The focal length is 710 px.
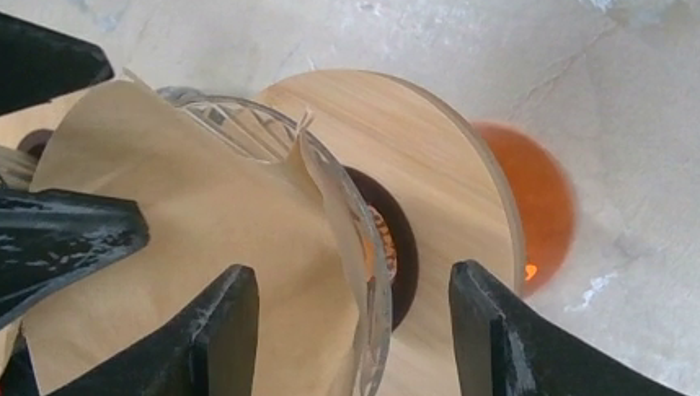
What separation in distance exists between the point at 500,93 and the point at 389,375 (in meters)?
0.167

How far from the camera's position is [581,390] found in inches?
3.20

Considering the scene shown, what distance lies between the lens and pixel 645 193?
0.312 metres

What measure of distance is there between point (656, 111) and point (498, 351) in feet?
0.786

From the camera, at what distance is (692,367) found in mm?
309

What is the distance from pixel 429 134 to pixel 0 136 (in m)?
0.210

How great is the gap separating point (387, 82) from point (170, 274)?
85 millimetres

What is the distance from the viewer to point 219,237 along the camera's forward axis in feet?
0.652

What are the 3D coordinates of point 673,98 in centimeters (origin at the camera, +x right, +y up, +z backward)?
(13.8, 4.2, -30.2)

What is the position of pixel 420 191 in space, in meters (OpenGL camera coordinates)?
(0.021, 0.002, -0.213)

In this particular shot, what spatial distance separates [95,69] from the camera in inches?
8.41

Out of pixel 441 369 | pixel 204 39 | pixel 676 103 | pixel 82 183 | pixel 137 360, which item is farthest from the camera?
pixel 204 39

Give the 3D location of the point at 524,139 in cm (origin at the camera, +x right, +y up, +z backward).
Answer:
(8.3, 2.8, -33.6)

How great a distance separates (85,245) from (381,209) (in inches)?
3.49

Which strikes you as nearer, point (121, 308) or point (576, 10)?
point (121, 308)

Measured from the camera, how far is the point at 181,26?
43.4 cm

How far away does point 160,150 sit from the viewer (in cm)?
18.7

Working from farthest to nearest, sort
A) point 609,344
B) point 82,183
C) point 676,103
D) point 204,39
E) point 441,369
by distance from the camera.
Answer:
1. point 204,39
2. point 609,344
3. point 676,103
4. point 441,369
5. point 82,183

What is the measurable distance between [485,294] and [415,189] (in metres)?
0.094

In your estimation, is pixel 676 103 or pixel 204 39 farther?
pixel 204 39

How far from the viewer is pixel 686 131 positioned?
0.300 meters

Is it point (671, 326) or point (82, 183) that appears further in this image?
point (671, 326)

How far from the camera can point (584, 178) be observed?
1.063 ft
